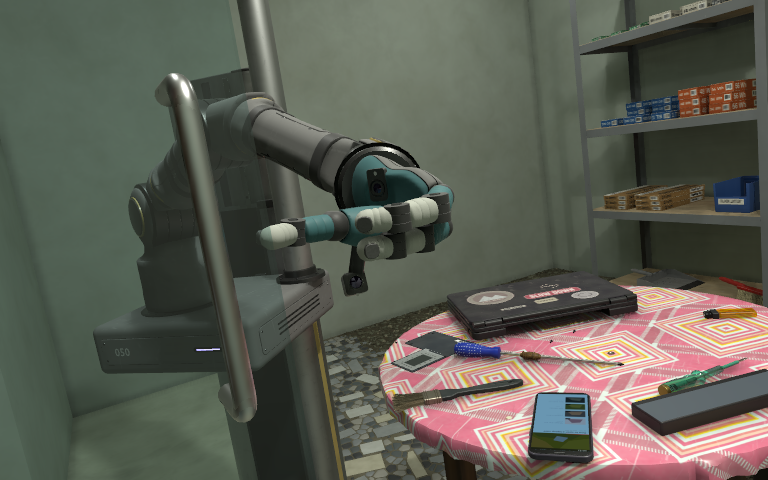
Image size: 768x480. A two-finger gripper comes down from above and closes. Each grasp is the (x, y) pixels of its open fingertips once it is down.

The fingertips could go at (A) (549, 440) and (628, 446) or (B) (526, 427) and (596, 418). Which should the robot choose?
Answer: B

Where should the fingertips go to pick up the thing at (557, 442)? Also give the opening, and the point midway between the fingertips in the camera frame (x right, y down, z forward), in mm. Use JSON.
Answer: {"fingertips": [[525, 424], [599, 427]], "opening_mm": 90, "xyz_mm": [229, 239, 697]}

